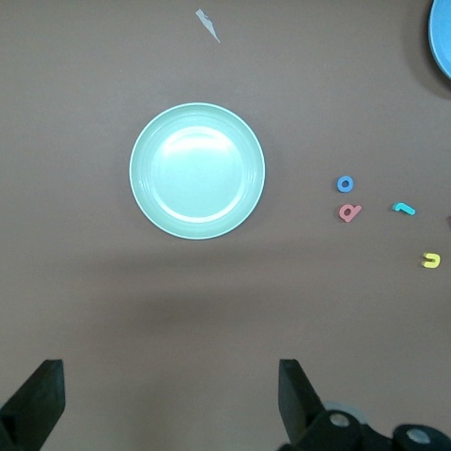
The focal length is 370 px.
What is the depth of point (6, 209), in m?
0.562
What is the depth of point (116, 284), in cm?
58.1
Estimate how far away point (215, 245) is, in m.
0.574
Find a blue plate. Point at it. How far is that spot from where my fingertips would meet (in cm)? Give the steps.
Where the fingertips would meet: pixel (172, 367), depth ~ 16.4 cm
Blue plate: pixel (197, 168), depth ~ 55.1 cm
Ahead = object depth - fingertip depth = 55.1 - 16.4 = 38.7 cm
Right of the fingertips ~ 1.4 cm
Down from the fingertips ~ -15.4 cm
Total distance = sqrt(ahead**2 + right**2 + down**2) = sqrt(38.7**2 + 1.4**2 + (-15.4)**2) = 41.7 cm
